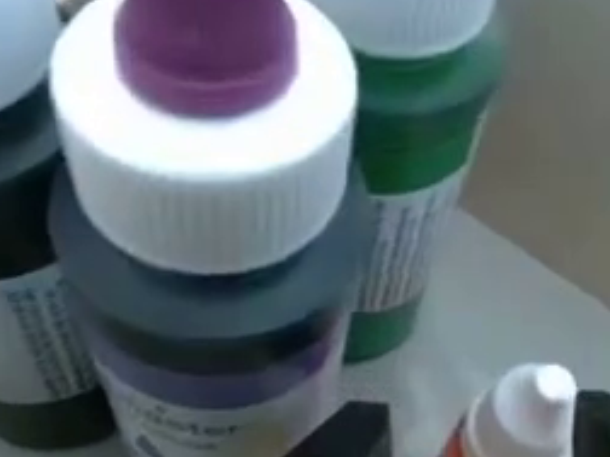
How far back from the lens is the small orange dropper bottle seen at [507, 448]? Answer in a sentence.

The small orange dropper bottle seen at [507, 448] is at a depth of 4.6 inches.

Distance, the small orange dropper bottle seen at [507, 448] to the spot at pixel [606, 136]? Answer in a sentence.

The 3D distance between the small orange dropper bottle seen at [507, 448] and the spot at pixel [606, 136] comes to 3.0 inches.

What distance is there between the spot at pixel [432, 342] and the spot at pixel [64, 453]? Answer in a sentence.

In the real scene, the spot at pixel [432, 342] and the spot at pixel [64, 453] are separated by 3.1 inches, point to point.

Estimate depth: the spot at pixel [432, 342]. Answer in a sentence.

Measured from the camera, the spot at pixel [432, 342] is 6.7 inches away.

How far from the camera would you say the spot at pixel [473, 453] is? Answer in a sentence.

The distance between the lens and the spot at pixel [473, 453] is 4.8 inches.

